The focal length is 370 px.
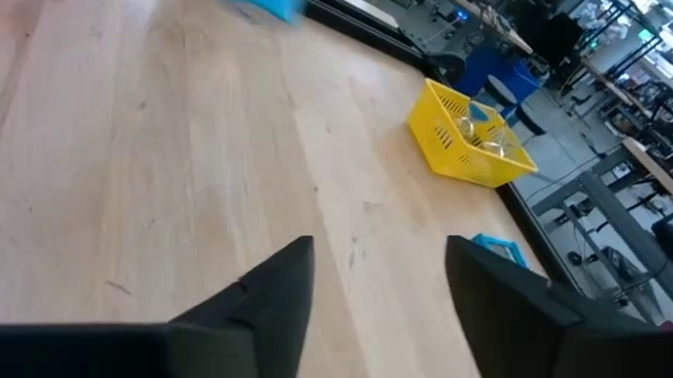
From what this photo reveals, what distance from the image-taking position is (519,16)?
3873 mm

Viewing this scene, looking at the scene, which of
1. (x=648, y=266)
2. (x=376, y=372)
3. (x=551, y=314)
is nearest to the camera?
(x=551, y=314)

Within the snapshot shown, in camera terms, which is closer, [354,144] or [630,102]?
[354,144]

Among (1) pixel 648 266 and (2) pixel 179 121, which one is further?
(1) pixel 648 266

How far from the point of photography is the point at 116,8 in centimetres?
29.3

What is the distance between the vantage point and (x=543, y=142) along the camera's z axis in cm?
370.5

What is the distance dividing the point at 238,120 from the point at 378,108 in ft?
0.670

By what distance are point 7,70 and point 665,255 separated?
281.5 cm

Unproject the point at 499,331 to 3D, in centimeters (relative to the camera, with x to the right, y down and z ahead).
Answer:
(3.4, 3.0, 7.6)

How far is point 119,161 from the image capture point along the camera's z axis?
0.704 ft

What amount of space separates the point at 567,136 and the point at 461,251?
5.041 metres

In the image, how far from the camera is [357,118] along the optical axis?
40.1 cm

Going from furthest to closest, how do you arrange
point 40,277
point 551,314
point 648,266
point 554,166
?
point 554,166 → point 648,266 → point 40,277 → point 551,314

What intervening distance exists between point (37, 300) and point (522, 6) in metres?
4.661

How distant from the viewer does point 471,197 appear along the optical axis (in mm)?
438

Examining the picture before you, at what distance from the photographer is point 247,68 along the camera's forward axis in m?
0.343

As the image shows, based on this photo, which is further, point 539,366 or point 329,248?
point 329,248

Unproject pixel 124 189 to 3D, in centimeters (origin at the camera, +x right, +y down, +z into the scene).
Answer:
(-11.7, 0.0, 20.6)

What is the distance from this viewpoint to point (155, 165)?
0.226 m

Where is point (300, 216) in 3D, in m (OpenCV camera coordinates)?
(-0.025, 0.020, 0.267)

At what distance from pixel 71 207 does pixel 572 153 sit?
468.0cm

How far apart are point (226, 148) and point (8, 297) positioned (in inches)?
5.77

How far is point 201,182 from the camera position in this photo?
237 millimetres
